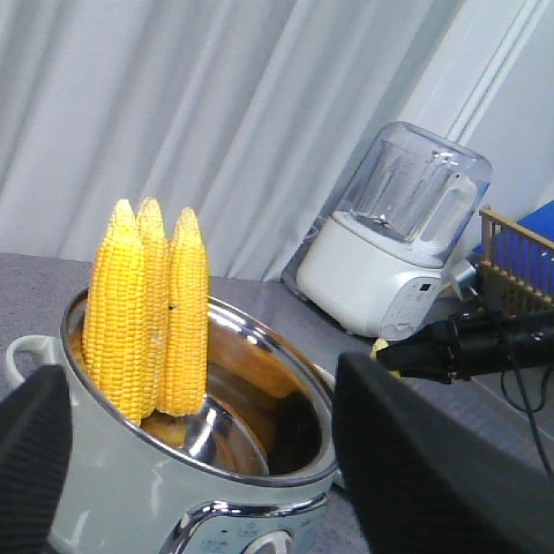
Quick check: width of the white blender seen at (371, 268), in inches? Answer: 8.4 inches
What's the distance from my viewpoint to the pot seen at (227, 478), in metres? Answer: 0.343 metres
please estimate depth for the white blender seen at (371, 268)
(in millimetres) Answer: 965 millimetres
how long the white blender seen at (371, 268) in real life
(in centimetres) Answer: 35.9 centimetres
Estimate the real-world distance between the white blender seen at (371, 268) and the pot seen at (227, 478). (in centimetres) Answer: 68.7 centimetres
